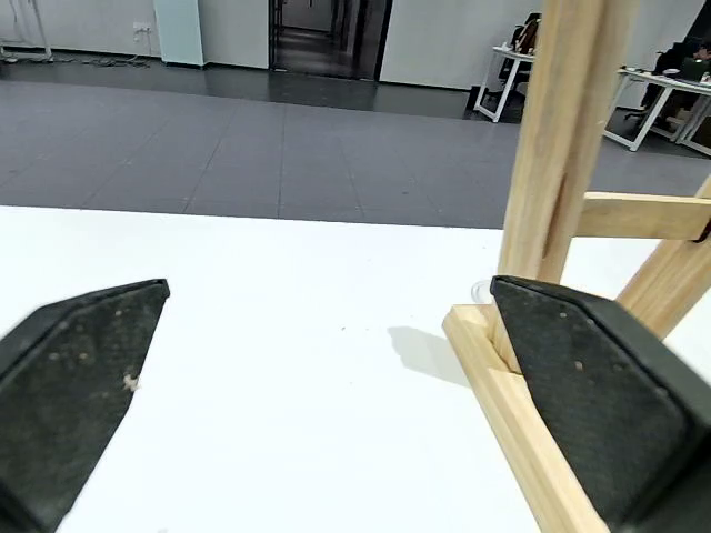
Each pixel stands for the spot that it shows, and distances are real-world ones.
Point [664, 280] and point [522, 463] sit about 155 millimetres from each other.
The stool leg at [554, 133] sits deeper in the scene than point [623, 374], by 105 millimetres.
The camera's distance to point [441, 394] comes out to 243 millimetres.
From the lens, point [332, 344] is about 264 millimetres away.
